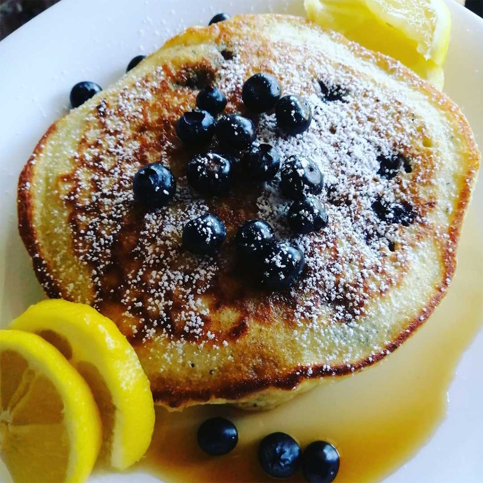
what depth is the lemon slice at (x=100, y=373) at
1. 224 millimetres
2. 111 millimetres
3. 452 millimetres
1

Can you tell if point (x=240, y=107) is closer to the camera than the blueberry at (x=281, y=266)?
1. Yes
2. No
2

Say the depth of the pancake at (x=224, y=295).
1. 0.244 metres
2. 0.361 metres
1

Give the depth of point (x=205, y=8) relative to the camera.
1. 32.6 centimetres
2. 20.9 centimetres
1

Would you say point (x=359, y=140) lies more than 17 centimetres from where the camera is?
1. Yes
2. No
1

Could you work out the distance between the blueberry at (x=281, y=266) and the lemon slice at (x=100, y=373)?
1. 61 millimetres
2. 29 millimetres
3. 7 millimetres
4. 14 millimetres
1

